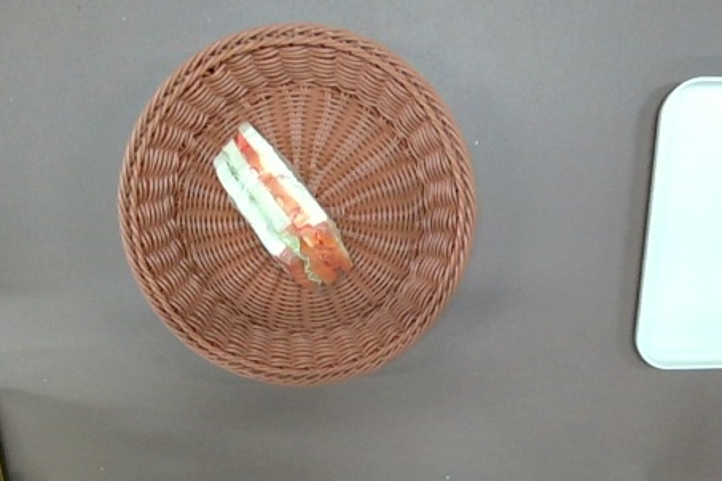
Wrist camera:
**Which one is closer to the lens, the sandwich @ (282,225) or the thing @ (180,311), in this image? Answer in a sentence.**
Between the sandwich @ (282,225) and the thing @ (180,311), the one more in the foreground is the sandwich.

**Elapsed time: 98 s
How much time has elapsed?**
98 seconds have elapsed.

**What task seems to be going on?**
It looks like a pick-and-place task, moving an item between a container and a tray.

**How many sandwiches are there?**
There is one sandwich.

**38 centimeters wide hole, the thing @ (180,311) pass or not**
yes

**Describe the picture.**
A round brown woven basket holding a wrapped sandwich sits on a grey surface, with part of a pale tray at the right edge.

